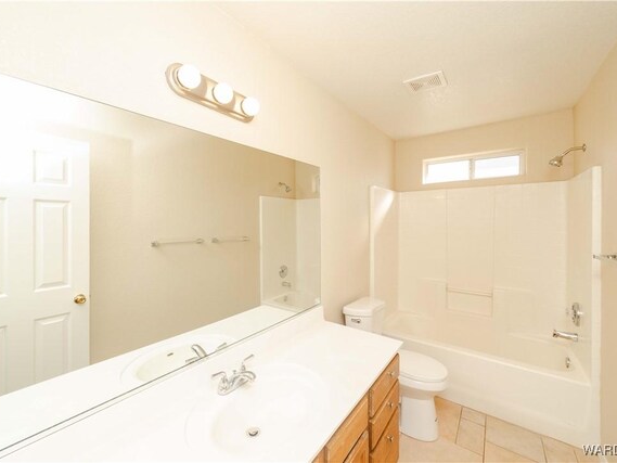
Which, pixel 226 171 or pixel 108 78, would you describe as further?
pixel 226 171

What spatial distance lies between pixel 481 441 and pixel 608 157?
201 cm

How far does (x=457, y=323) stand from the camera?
2950 mm

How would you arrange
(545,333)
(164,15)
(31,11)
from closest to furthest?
(31,11), (164,15), (545,333)

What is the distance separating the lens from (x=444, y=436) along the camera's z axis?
1912 mm

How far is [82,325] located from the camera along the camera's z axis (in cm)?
81

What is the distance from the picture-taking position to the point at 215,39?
1178mm

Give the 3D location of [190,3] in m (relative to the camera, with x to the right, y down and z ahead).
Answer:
(-0.50, -0.95, 1.07)

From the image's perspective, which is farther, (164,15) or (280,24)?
(280,24)

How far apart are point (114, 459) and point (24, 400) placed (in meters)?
0.29

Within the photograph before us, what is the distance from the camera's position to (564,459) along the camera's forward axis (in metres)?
1.76

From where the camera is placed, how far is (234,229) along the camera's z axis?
1.33 m

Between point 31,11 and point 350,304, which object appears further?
point 350,304

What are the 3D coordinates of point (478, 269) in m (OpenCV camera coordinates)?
(1.78, 0.40, 2.87)

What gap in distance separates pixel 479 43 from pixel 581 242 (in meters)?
1.67

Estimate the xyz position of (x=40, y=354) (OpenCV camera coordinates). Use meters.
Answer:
(-0.77, 0.35, 0.71)

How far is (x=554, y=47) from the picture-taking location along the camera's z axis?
158 cm

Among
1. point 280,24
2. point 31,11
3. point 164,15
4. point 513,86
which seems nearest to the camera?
point 31,11

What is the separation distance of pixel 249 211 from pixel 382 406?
119 cm

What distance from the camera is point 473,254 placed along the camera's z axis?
9.50 ft

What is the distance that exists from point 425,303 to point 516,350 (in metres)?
0.87

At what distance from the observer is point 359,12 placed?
4.19 ft

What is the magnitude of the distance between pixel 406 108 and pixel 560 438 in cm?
268
